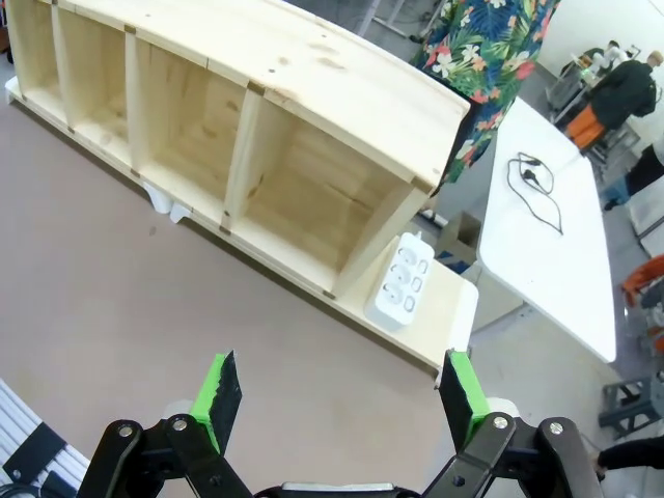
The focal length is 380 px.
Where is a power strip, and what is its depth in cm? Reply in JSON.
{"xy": [406, 285], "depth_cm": 60.0}
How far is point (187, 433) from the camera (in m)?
0.09
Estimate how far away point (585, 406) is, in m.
1.98
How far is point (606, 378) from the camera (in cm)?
216.7
